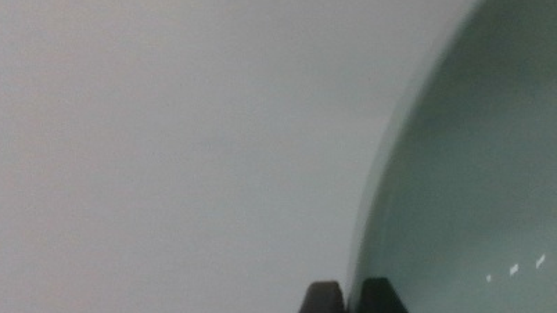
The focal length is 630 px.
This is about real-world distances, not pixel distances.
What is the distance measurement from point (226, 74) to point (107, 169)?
6.8cm

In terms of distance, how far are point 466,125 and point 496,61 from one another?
0.050 feet

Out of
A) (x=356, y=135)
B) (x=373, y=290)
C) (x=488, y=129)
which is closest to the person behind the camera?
(x=373, y=290)

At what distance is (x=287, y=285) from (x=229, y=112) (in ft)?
0.276

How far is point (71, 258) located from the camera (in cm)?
27.7

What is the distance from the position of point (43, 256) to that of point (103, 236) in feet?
0.081

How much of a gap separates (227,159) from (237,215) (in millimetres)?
26

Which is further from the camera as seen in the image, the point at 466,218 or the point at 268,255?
the point at 268,255

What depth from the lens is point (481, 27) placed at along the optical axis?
0.133m

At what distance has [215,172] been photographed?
0.947ft

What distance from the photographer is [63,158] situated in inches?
11.03

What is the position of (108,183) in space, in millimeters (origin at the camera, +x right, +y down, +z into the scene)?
(-73, 12, 282)

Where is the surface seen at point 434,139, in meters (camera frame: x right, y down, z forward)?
(0.034, -0.004, 0.134)

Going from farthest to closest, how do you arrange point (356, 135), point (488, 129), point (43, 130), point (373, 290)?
point (356, 135) > point (43, 130) > point (488, 129) > point (373, 290)

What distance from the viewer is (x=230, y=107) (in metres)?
0.293

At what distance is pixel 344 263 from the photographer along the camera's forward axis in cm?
29.3

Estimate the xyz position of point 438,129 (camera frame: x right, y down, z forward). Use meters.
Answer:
(0.035, -0.006, 0.134)

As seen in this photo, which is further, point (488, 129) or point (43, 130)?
point (43, 130)

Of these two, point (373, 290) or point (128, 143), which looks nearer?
point (373, 290)

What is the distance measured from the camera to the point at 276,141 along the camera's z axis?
0.967 feet

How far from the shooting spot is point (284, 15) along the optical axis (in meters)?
0.303

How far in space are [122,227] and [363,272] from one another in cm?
16.5

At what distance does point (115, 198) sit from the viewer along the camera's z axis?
282 millimetres
